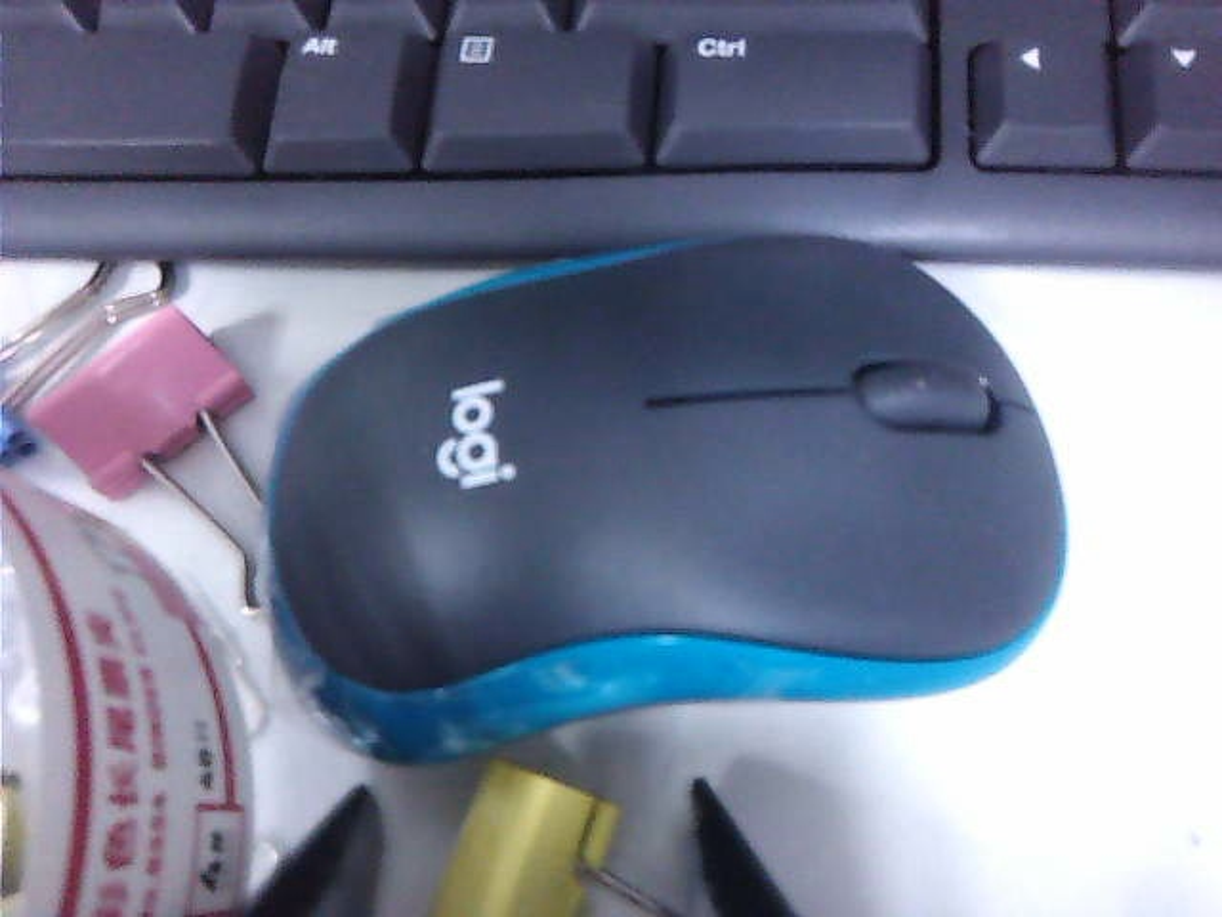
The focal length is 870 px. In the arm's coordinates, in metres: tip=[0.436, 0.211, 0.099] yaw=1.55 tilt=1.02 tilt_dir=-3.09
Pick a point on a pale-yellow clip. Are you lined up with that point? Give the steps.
Pale-yellow clip: pixel (526, 841)
Going straight down, the gripper lands at: (540, 793)
Gap right in the image ≈ -0.001 m
Gap up in the image ≈ -0.005 m
Image right, in the arm's axes = (cos(yaw), sin(yaw)) = (cos(1.55), sin(1.55)) = (0.021, 1.000)
Image up, in the arm's axes = (-sin(yaw), cos(yaw)) = (-1.000, 0.021)
Move = gap right × image right + gap up × image up = -0.001 × (0.021, 1.000) + (-0.005) × (-1.000, 0.021) = (0.005, -0.001) m
Goal = tip + move = (0.436, 0.211) + (0.005, -0.001) = (0.441, 0.210) m
Distance to move = √(0.005² + (-0.001)²) = 0.005 m
Lined up (within 0.02 m)? 0.005 < 0.02, so yes
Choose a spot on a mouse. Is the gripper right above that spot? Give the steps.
Mouse: pixel (669, 497)
Going straight down, the gripper lands at: (540, 793)
Gap right in the image ≈ 0.015 m
Gap up in the image ≈ 0.025 m
Image right, in the arm's axes = (cos(yaw), sin(yaw)) = (cos(1.55), sin(1.55)) = (0.021, 1.000)
Image up, in the arm's axes = (-sin(yaw), cos(yaw)) = (-1.000, 0.021)
Move = gap right × image right + gap up × image up = 0.015 × (0.021, 1.000) + 0.025 × (-1.000, 0.021) = (-0.025, 0.016) m
Goal = tip + move = (0.436, 0.211) + (-0.025, 0.016) = (0.411, 0.227) m
Distance to move = √((-0.025)² + 0.016²) = 0.030 m
Lined up (within 0.02 m)? 0.030 ≥ 0.02, so no
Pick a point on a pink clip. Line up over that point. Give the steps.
Pink clip: pixel (140, 402)
Going straight down, the gripper lands at: (540, 793)
Gap right in the image ≈ -0.063 m
Gap up in the image ≈ 0.053 m
Image right, in the arm's axes = (cos(yaw), sin(yaw)) = (cos(1.55), sin(1.55)) = (0.021, 1.000)
Image up, in the arm's axes = (-sin(yaw), cos(yaw)) = (-1.000, 0.021)
Move = gap right × image right + gap up × image up = -0.063 × (0.021, 1.000) + 0.053 × (-1.000, 0.021) = (-0.054, -0.062) m
Goal = tip + move = (0.436, 0.211) + (-0.054, -0.062) = (0.382, 0.149) m
Distance to move = √((-0.054)² + (-0.062)²) = 0.082 m
Lined up to begin with (within 0.02 m)? 0.082 ≥ 0.02, so no
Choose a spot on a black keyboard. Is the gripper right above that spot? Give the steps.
Black keyboard: pixel (575, 115)
Going straight down, the gripper lands at: (540, 793)
Gap right in the image ≈ 0.002 m
Gap up in the image ≈ 0.088 m
Image right, in the arm's axes = (cos(yaw), sin(yaw)) = (cos(1.55), sin(1.55)) = (0.021, 1.000)
Image up, in the arm's axes = (-sin(yaw), cos(yaw)) = (-1.000, 0.021)
Move = gap right × image right + gap up × image up = 0.002 × (0.021, 1.000) + 0.088 × (-1.000, 0.021) = (-0.088, 0.004) m
Goal = tip + move = (0.436, 0.211) + (-0.088, 0.004) = (0.348, 0.215) m
Distance to move = √((-0.088)² + 0.004²) = 0.088 m
Lined up (within 0.02 m)? 0.088 ≥ 0.02, so no
